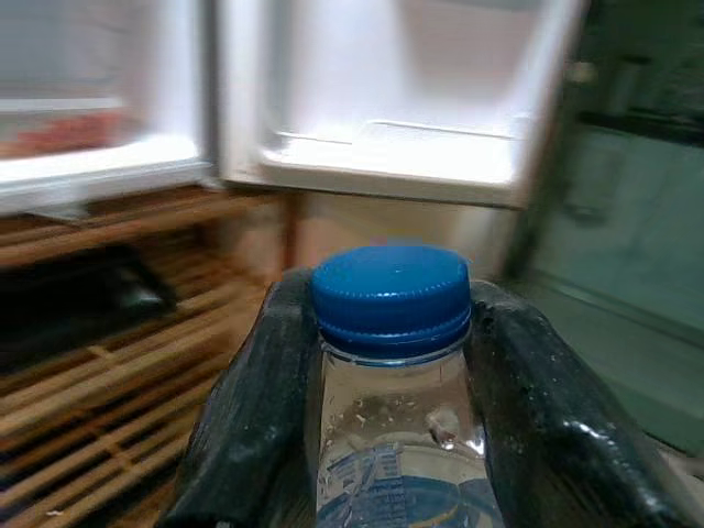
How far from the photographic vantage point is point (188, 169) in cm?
56.3

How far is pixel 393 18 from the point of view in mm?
492

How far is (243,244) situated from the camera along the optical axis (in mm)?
730

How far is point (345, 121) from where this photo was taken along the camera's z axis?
1.720 ft

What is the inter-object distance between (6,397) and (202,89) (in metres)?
0.406

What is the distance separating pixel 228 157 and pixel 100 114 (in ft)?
0.489

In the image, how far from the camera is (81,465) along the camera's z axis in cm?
52.9

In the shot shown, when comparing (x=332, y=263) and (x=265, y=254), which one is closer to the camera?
(x=332, y=263)

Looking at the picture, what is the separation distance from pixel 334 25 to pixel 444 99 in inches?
6.06

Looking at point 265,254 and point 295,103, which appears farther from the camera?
point 265,254

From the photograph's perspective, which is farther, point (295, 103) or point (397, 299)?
point (295, 103)

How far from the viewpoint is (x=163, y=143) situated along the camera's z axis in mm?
593

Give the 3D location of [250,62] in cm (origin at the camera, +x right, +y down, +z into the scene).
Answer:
(-11.5, -22.4, 50.3)

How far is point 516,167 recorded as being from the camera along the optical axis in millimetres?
538

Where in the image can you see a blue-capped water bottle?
(391, 331)

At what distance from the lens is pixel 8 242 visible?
15.51 inches

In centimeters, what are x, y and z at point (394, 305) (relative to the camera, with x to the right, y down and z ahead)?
(0.7, 0.7, 6.8)

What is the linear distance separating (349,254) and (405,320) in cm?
2.6
